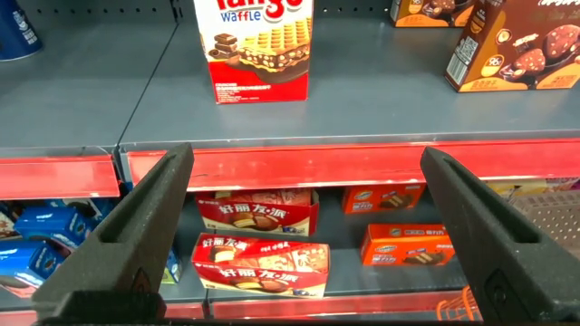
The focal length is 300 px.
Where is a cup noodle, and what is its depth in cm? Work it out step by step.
Position in the image: (278, 211)
Endpoints: (200, 212), (317, 212)
Apparent span = 317 - 200 = 117 px
Real span: about 23.4 cm
Distance from the camera = focal length * real span / apparent span = 300 * 23.4 / 117 = 60.0 cm
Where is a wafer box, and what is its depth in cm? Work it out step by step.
Position in the image: (255, 31)
Endpoints: (204, 52), (310, 52)
Apparent span = 310 - 204 = 106 px
Real span: about 9.2 cm
Distance from the camera = focal length * real span / apparent span = 300 * 9.2 / 106 = 26.0 cm
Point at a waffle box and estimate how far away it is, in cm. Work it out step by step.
Position in the image: (252, 265)
Endpoints: (192, 260), (328, 272)
Apparent span = sqrt((328 - 192)^2 + (272 - 260)^2) = 137 px
Real span: about 22.5 cm
Distance from the camera = focal length * real span / apparent span = 300 * 22.5 / 137 = 49.3 cm
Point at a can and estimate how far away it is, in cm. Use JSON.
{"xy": [21, 44], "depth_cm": 34.7}
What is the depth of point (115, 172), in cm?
25.3
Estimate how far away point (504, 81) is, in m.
0.311
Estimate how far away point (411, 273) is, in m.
0.579
